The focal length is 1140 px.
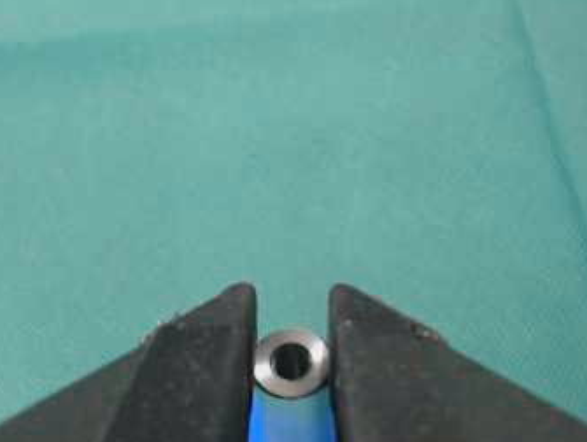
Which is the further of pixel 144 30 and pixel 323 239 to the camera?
pixel 144 30

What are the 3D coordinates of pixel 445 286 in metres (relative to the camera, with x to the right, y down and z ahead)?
(0.037, 0.016, 0.274)

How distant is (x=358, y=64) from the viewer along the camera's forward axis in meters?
0.313

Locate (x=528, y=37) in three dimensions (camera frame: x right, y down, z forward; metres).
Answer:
(0.065, -0.050, 0.317)

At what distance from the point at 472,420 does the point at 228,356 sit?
3.0 cm

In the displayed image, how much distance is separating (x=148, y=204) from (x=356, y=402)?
178mm

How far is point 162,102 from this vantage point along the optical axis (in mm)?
306

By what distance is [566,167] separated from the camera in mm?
292

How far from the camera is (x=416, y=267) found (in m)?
0.277

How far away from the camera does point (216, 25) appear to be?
0.321 metres

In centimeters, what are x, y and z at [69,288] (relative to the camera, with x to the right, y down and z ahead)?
(-5.4, 1.6, 27.5)

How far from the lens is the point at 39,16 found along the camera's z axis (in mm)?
324

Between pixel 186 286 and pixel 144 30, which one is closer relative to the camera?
pixel 186 286

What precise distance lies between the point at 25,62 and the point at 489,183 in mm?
130

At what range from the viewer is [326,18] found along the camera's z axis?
322 mm

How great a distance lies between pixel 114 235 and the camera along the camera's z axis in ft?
0.930

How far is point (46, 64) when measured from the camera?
1.032 ft

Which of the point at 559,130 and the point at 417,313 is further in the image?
the point at 559,130

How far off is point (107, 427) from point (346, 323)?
4.0 cm
